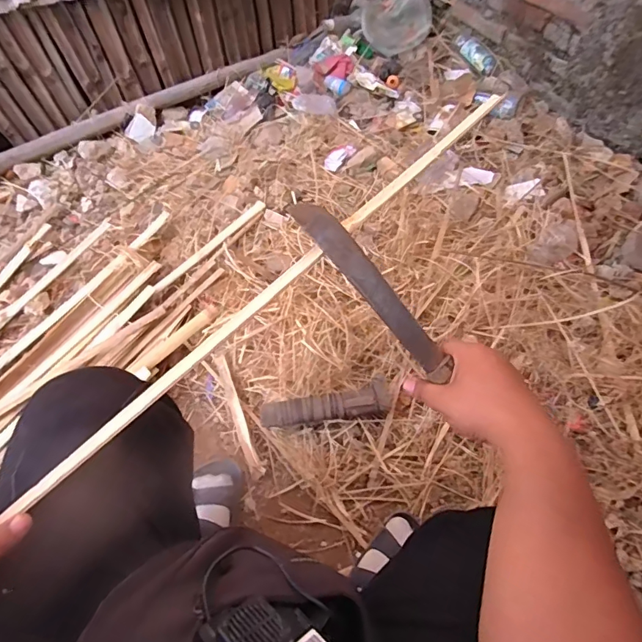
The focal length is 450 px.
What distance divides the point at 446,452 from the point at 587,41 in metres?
1.013

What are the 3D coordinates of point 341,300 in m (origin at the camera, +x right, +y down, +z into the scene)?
(0.041, -0.042, 0.912)

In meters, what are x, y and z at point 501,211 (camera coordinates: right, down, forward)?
(0.405, -0.245, 1.009)

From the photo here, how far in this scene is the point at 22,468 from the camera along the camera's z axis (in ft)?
1.393

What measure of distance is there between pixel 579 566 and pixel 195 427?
71.2cm

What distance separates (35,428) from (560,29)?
1.368 m

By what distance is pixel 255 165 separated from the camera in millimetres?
1138

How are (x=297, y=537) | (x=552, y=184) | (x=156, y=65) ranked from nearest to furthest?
(x=297, y=537) < (x=552, y=184) < (x=156, y=65)

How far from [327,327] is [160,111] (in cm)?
82.8

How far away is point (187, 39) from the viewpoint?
47.42 inches

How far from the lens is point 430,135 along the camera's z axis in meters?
1.130

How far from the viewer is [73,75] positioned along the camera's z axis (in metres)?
1.102

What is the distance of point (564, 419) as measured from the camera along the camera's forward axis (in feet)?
2.686

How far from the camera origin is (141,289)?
0.966 m

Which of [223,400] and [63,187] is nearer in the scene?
[223,400]

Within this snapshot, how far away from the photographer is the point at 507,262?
941 millimetres

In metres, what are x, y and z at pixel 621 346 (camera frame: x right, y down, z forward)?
(0.560, 0.048, 0.846)

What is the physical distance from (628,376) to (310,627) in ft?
2.455

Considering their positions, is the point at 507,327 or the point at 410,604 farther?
the point at 507,327

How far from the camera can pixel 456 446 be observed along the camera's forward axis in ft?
2.666

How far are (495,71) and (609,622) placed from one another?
4.471 ft

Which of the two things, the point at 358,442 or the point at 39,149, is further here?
the point at 39,149

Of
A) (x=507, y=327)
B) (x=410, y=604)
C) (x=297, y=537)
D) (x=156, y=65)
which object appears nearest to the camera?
(x=410, y=604)
